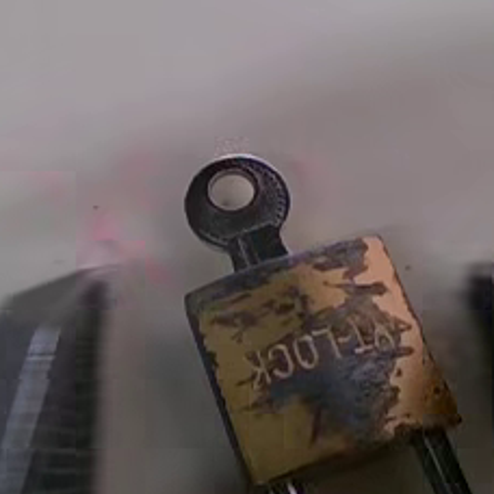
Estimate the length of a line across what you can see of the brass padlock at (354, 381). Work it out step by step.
Actual size ≈ 2.3 cm
Opposite edges: (230, 438), (427, 349)
Apparent size = √((427 - 230)² + (438 - 349)²) = 216 px
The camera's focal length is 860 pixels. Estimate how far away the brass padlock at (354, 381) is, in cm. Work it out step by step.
Distance from the camera = focal length · actual size / apparent size = 860 · 2.3 / 216 = 9.2 cm
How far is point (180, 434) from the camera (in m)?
0.099
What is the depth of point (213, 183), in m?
0.111
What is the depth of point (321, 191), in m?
0.110
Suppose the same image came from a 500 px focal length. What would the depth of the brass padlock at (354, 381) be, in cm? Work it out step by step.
Distance from the camera = focal length · actual size / apparent size = 500 · 2.3 / 216 = 5.3 cm
